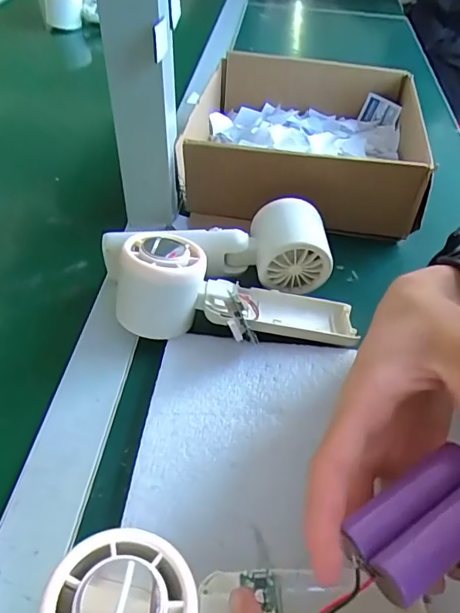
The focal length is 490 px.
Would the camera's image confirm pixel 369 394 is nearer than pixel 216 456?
Yes

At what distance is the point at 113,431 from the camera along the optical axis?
0.952 ft

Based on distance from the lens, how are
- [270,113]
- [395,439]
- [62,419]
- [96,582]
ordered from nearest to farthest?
[96,582] → [395,439] → [62,419] → [270,113]

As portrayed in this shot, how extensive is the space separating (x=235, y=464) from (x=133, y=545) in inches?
3.58

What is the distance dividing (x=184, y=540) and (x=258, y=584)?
50 mm

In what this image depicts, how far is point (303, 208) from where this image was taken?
1.208 feet

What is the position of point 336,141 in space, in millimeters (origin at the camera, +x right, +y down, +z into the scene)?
(105, -162, 479)

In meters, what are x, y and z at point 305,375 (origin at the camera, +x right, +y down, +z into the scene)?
(0.048, 0.044, 0.312)

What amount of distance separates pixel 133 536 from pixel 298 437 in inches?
4.64

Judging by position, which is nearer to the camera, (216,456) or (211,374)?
(216,456)

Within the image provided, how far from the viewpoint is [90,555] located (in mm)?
185

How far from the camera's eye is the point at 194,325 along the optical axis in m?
0.337

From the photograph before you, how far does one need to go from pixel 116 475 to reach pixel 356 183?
0.918 ft

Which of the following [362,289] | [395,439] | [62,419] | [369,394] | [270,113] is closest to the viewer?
[369,394]

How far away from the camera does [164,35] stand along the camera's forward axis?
0.331m

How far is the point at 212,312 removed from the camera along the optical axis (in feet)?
1.065

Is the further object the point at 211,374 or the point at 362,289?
the point at 362,289

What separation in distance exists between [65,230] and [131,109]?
1108mm

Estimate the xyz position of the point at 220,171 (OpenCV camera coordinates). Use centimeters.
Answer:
(-0.8, -11.1, 40.3)

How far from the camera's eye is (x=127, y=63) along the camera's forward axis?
1.073 ft

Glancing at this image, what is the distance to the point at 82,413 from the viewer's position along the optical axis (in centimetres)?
30.3

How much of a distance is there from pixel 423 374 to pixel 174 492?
142 millimetres

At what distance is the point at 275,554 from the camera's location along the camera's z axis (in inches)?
9.51
